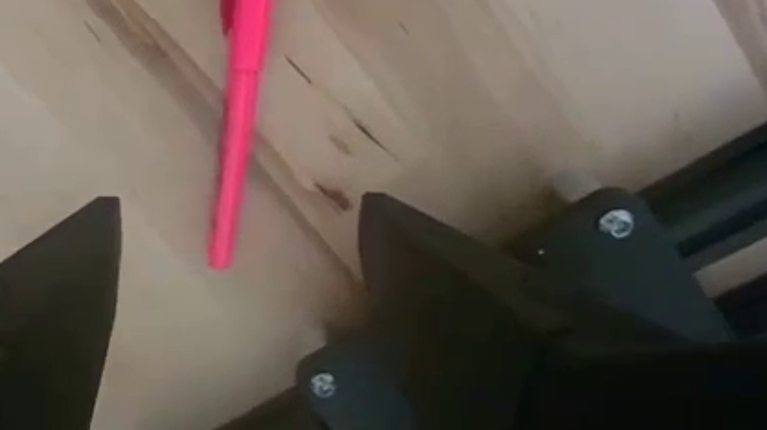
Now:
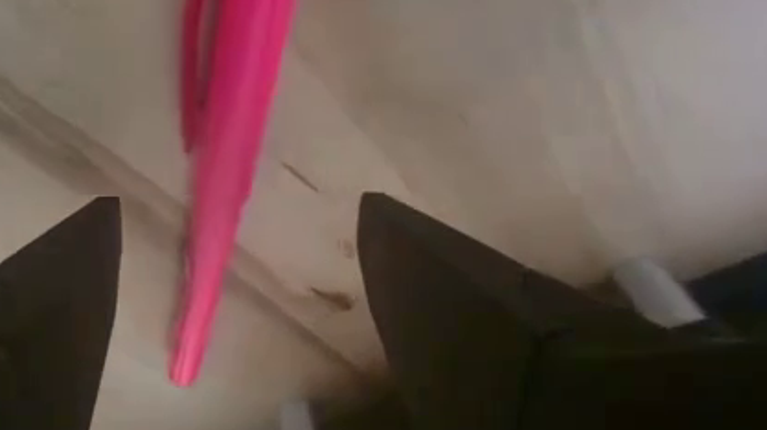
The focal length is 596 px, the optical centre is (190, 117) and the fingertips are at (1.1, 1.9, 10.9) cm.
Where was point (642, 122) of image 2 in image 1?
[528, 36]
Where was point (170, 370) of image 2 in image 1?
[210, 249]
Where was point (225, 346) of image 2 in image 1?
[251, 237]
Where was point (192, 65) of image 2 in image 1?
out of view
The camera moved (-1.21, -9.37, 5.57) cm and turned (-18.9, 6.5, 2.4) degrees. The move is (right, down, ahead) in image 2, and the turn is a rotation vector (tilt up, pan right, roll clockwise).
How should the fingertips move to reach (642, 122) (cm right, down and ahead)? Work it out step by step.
Same point in image 1: (528, 36)
Lens distortion: small
Without the rotation = (528, 36) rotated by (18.9, -6.5, -2.4) degrees = (466, -185)
Parallax in y = -185 - 122 = -307 px
Pixels from centre = -185 - 117 = -302 px
Depth = (focal length × move down - pixels from centre × move ahead) / parallax = (596 × (-9.37) - (-302) × 5.57) / (-307) = (-5584.52 - (-1682.14)) / (-307) = -3902.38 / (-307) = 12.7 cm
Right of the camera ≈ 9.8 cm
Down from the camera ≈ 0.1 cm
From the fingertips = (right, down, depth) - fingertips = (9.8, 0.1, 12.7) - (1.1, 1.9, 10.9) = (8.7, -1.8, 1.8) cm
Would the fingertips close on that exact spot? no
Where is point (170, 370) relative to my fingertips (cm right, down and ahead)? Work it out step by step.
Same point in image 1: (210, 249)
Lens distortion: small
Without the rotation = (210, 249) rotated by (18.9, -6.5, -2.4) degrees = (143, 50)
Parallax in y = 50 - 370 = -320 px
Pixels from centre = 50 - 117 = -67 px
Depth = (focal length × move down - pixels from centre × move ahead) / parallax = (596 × (-9.37) - (-67) × 5.57) / (-320) = (-5584.52 - (-373.19)) / (-320) = -5211.33 / (-320) = 16.3 cm
Right of the camera = (x - centre x) × depth / focal length = (170 - 190) × 16.3 / 596 = -0.5 cm
Down from the camera = (y - centre y) × depth / focal length = (370 - 117) × 16.3 / 596 = 6.9 cm
From the fingertips = (right, down, depth) - fingertips = (-0.5, 6.9, 16.3) - (1.1, 1.9, 10.9) = (-1.6, 5.0, 5.4) cm
Would the fingertips close on that exact spot? no
